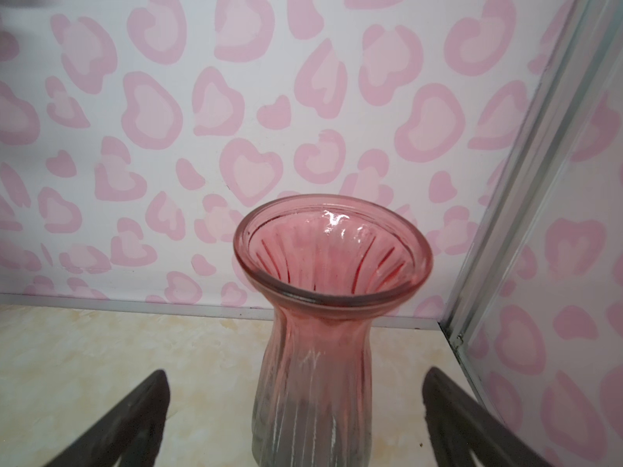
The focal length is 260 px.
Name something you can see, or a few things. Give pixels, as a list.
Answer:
- pink vase (330, 263)

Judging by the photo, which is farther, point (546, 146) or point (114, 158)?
point (114, 158)

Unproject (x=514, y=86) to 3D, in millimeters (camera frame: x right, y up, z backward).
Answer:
(197, 135, -271)

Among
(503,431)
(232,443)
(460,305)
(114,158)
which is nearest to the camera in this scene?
(503,431)

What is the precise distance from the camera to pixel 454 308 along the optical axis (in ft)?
1.262

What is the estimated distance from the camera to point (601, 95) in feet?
0.812

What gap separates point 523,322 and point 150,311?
475 millimetres

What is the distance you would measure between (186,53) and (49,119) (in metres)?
0.177

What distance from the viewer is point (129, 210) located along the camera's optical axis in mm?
324

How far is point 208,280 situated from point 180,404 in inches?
6.07

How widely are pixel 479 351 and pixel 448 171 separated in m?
0.244

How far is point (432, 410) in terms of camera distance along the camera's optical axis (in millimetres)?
89

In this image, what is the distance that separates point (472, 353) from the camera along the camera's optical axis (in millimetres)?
393

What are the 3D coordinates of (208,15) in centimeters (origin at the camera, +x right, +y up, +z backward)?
(-9.7, 19.0, -23.8)

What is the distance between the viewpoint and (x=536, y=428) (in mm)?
295

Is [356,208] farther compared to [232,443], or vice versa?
[232,443]

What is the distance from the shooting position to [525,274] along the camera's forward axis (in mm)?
317

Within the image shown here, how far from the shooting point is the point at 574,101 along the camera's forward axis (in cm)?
25.3
